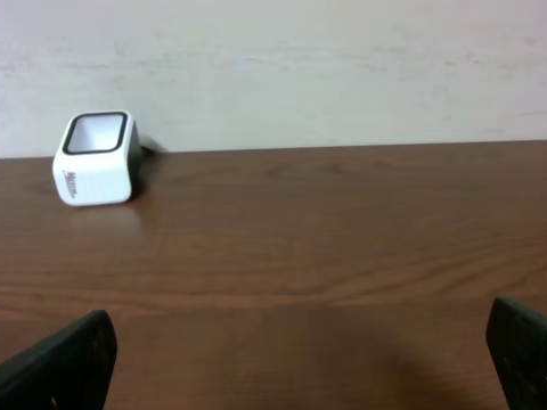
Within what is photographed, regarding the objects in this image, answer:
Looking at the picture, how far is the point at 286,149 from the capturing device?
60.6 centimetres

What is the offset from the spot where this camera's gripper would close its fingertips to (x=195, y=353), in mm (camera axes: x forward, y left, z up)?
(190, 64, -79)

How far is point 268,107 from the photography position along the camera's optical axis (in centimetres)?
57.7

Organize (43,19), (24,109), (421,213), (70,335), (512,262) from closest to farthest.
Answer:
1. (70,335)
2. (512,262)
3. (421,213)
4. (43,19)
5. (24,109)

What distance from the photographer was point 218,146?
612 mm

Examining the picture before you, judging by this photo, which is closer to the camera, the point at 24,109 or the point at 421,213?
the point at 421,213

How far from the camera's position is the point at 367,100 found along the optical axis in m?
0.569

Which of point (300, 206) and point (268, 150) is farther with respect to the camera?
point (268, 150)

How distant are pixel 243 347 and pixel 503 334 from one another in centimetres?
22.9

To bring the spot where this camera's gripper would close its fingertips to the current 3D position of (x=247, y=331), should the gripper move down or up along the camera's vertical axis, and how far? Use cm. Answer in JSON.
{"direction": "down", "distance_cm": 6.7}

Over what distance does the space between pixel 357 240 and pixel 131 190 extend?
0.288m

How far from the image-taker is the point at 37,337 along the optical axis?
1.018ft

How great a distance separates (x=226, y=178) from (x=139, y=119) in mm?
182

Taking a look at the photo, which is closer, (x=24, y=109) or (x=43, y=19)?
(x=43, y=19)

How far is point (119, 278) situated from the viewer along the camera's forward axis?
0.366m

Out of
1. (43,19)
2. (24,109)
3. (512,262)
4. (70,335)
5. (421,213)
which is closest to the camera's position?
(70,335)

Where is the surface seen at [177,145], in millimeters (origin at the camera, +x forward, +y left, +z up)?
(613, 156, 98)

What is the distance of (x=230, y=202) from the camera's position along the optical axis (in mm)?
475

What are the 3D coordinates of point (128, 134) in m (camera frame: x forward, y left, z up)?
(0.493, 0.189, 0.092)

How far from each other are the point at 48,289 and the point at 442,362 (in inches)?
13.79

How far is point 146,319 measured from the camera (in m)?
0.317

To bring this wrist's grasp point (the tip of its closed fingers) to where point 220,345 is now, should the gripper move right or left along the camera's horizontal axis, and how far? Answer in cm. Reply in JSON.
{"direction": "left", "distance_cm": 4.6}

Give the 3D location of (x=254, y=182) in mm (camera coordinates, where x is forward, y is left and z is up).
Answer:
(514, 25, 31)

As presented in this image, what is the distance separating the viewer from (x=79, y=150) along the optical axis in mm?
480

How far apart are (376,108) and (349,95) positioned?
0.050 metres

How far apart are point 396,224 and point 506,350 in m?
0.336

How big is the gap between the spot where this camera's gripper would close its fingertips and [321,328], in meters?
0.214
